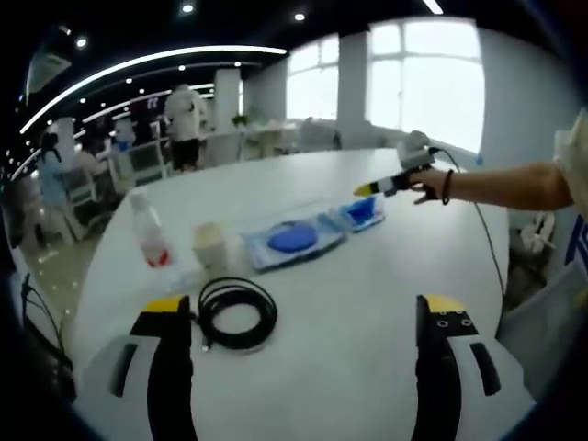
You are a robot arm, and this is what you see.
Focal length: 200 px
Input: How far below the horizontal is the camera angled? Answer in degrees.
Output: 31
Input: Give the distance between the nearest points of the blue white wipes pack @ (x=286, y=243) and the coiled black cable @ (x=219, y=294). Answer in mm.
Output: 32
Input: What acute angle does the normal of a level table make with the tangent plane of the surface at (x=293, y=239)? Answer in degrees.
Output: 88
